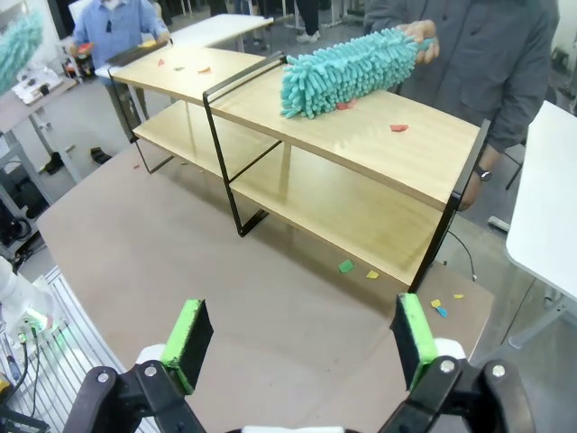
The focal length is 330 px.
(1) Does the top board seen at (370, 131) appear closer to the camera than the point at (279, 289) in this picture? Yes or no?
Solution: Yes.
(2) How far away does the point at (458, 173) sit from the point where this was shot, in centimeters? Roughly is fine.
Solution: Estimated at 36 centimeters.
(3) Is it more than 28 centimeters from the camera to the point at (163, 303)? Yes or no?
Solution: Yes.
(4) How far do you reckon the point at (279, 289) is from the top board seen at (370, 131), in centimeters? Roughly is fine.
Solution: ~37 centimeters
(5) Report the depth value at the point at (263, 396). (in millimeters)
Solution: Estimated at 515 millimeters.
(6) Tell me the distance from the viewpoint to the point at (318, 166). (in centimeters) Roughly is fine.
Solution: 65 centimeters.
